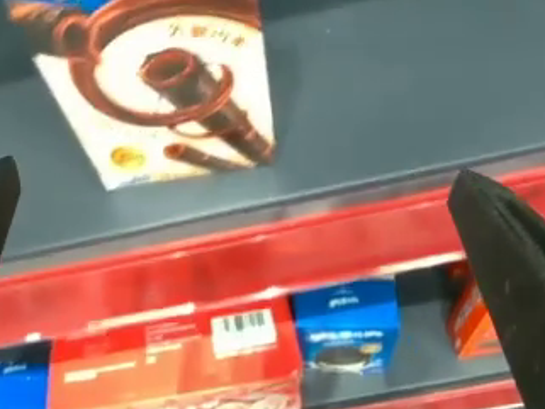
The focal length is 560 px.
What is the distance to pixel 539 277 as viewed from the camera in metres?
0.104

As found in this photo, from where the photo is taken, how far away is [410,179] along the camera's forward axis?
27.4 cm

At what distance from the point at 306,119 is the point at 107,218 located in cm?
11.4

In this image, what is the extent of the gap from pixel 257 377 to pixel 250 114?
0.316m

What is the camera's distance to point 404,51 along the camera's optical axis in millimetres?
322

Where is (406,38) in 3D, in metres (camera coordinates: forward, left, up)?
(0.328, -0.072, 0.092)

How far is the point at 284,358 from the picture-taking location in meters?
0.507

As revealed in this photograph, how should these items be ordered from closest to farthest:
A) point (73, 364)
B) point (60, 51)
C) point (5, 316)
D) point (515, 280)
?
point (515, 280), point (60, 51), point (5, 316), point (73, 364)

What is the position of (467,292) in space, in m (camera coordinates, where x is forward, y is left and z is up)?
(0.595, -0.191, -0.089)

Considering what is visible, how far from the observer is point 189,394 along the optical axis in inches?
19.48

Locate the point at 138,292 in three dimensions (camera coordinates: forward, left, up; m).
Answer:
(0.269, 0.066, -0.043)

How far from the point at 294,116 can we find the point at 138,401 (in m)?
0.321

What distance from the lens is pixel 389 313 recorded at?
0.545 metres

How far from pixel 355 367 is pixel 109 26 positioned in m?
0.516

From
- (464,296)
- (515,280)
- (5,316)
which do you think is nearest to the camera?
(515,280)

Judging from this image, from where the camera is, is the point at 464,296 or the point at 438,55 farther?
the point at 464,296

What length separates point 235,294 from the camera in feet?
0.920

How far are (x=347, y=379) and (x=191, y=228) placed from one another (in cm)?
44.0

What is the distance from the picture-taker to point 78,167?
0.290 metres

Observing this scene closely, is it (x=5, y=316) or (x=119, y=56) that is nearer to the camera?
(x=119, y=56)

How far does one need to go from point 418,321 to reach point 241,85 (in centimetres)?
51.3

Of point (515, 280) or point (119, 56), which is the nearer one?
point (515, 280)

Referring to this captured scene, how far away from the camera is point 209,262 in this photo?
26.8 centimetres
